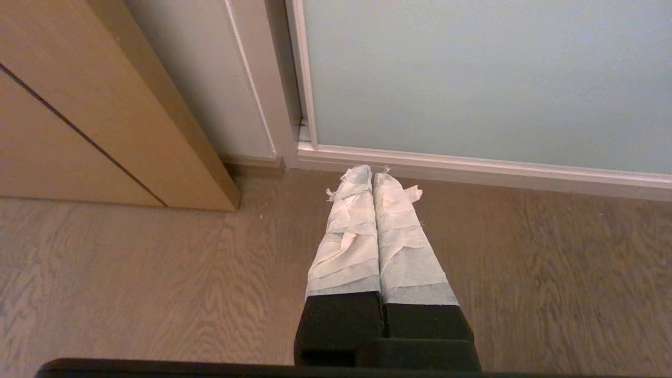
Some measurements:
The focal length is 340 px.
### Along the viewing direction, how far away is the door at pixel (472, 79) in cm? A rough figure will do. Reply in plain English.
About 54 centimeters.

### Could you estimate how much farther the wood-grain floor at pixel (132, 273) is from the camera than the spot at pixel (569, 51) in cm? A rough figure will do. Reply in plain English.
The wood-grain floor at pixel (132, 273) is farther by 25 centimeters.

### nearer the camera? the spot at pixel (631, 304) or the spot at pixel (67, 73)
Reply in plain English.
The spot at pixel (67, 73) sits closer.

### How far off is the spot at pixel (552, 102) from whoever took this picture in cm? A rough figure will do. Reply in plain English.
57 centimeters, roughly.

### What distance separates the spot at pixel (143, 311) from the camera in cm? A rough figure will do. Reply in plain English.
69 centimeters.

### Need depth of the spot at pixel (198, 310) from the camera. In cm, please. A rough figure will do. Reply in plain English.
That's 69 centimeters.

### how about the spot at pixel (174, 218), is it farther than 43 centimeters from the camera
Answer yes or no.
yes

